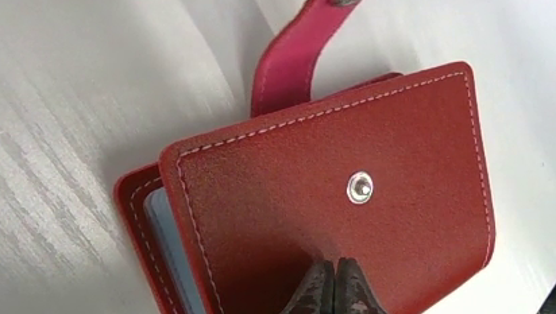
### distance from camera to the spot at pixel (154,72)? (in cm)
around 15.0 cm

### In this picture, how far from the camera is the spot at pixel (499,108)? (in cm)
around 23.1 cm

### Verify: the spot at pixel (551,108) has smaller depth from the camera than the spot at pixel (131,302). (yes/no)
no

### Camera-to-spot at pixel (18,12) range? (in cm)
around 13.4 cm

### Give me the depth of the spot at pixel (114,262). (in cm)
around 14.2 cm

### I'd like the distance from the camera to the spot at pixel (343,162). (in cm)
around 15.3 cm

### Determine the distance from the spot at pixel (551,108) to the spot at pixel (114,262). (in cm)
around 20.1 cm

